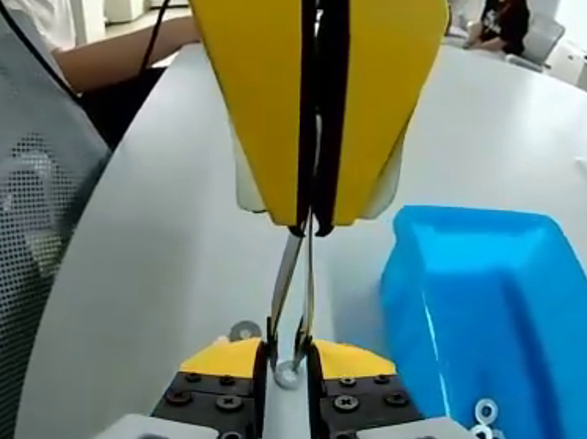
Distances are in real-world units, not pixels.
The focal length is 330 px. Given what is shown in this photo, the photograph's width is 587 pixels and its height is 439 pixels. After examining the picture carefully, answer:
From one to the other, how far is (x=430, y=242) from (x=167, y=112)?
0.27 metres

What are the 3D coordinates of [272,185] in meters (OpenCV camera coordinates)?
(-0.003, -0.005, 0.054)

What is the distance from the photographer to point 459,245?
0.580 feet

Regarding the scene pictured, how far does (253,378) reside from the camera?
0.269 feet

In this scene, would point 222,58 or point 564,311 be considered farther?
point 564,311

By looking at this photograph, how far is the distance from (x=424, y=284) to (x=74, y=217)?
24.5 cm

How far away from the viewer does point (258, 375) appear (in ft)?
0.28

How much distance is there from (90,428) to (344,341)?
0.454ft

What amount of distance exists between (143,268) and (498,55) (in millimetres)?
2133

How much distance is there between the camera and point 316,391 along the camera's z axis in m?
0.08

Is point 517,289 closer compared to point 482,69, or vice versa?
point 517,289

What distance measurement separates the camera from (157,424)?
5.7 cm

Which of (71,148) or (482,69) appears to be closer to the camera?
(71,148)

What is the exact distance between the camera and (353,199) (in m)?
0.06

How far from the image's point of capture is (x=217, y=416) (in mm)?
65

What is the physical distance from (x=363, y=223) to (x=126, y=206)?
0.17 m

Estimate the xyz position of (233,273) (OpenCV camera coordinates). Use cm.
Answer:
(-3.5, 3.2, 18.9)

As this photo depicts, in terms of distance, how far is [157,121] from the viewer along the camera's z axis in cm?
29.6

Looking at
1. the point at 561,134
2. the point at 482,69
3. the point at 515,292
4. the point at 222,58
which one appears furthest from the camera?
the point at 482,69

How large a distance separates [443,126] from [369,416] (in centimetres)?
35.1

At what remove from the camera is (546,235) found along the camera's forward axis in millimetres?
170

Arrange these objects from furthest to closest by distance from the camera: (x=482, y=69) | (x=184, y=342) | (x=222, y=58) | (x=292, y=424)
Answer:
(x=482, y=69) → (x=184, y=342) → (x=292, y=424) → (x=222, y=58)

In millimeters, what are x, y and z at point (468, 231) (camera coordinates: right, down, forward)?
(99, 8, 170)
